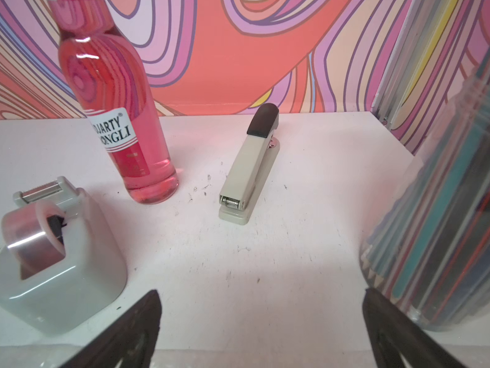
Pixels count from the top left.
Which way, right or left, should you tell someone standing behind the camera and facing the same way to turn so the tape roll is straight ahead?

left

If the photo were rotated 90 degrees clockwise, which would be further left: the bottle at pixel (99, 59) or the tape roll?

the tape roll

If the gripper's shell got scuffed by the tape roll, which side, left or right in the camera's view, would the scuff least likely be on?

right

Which is safer from a crop that removes the top part of the photo, the tape roll or the bottle at pixel (99, 59)?

the tape roll

